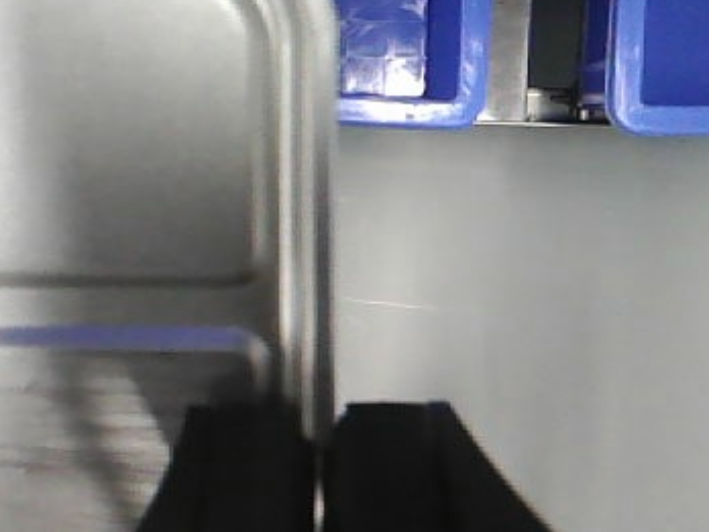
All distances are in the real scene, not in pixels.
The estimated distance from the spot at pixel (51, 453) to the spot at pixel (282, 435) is 4.3 cm.
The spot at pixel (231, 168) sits 12.6 cm from the camera.
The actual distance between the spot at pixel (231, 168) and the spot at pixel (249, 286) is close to 1.5 cm.
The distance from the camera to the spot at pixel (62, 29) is 12.1 cm.
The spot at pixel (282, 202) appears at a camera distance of 12.6 cm.
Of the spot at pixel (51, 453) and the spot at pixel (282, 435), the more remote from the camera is the spot at pixel (51, 453).
